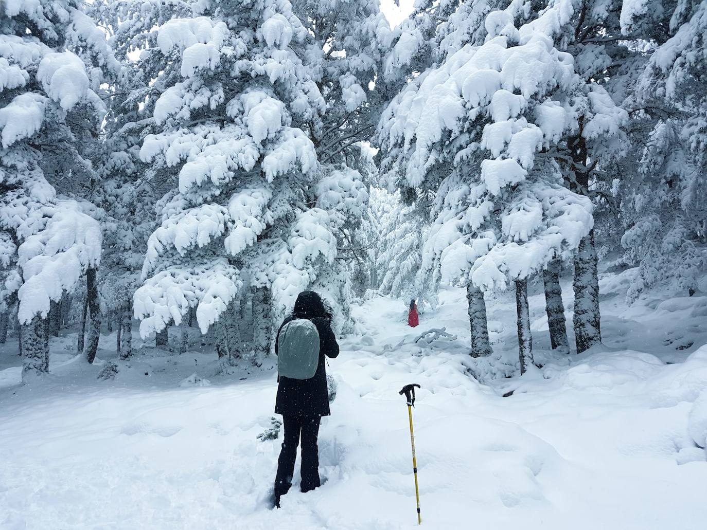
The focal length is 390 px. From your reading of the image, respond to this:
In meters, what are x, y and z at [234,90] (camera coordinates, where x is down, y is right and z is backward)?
(-4.84, -3.30, -10.81)

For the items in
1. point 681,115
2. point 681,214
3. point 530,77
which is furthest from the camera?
point 681,214

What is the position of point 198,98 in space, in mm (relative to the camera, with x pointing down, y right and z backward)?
(-4104, -3831, -9625)

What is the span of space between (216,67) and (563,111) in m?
7.84

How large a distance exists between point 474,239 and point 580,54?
17.5 ft

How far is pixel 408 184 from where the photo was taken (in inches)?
426

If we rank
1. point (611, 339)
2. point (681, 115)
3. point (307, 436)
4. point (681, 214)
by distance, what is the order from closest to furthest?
point (307, 436), point (681, 115), point (611, 339), point (681, 214)

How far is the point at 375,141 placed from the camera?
11359mm

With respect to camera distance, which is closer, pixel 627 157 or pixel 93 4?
pixel 627 157

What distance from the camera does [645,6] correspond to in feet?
19.6

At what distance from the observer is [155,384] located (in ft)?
33.9

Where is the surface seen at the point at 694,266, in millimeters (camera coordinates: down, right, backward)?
(34, 11179, -12781)

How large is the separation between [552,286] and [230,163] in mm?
8206

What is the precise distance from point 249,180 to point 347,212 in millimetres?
2816

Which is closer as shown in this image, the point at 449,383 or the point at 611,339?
the point at 449,383

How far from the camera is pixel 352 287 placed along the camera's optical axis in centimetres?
1653

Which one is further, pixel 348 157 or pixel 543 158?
pixel 348 157

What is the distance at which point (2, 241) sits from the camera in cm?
891

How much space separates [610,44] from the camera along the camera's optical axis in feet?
30.3

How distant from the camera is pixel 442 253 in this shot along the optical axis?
24.5ft

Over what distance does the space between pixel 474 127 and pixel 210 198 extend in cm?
617

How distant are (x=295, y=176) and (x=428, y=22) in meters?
5.71

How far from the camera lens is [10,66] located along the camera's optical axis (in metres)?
8.91
